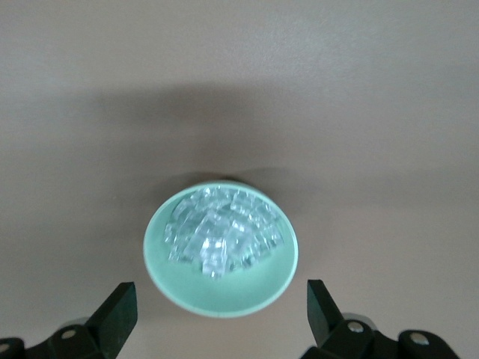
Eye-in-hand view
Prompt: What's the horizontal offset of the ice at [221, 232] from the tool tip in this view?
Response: left 0.3 inches

